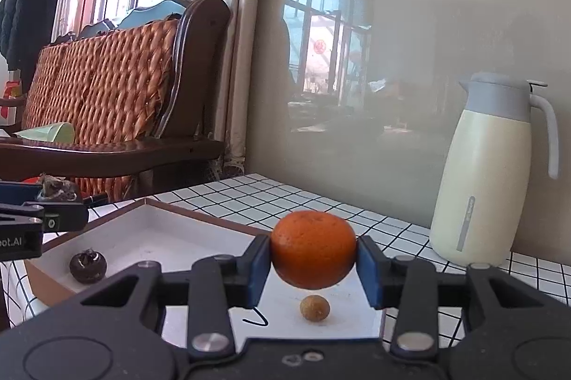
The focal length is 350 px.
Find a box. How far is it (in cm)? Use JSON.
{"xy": [176, 236], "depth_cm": 43.4}
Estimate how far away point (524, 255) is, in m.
0.490
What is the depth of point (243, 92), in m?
0.802
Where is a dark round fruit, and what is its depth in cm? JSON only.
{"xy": [88, 266], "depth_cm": 29.4}
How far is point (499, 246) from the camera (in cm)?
43.5
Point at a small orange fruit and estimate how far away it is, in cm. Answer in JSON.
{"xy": [313, 247], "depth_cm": 12.9}
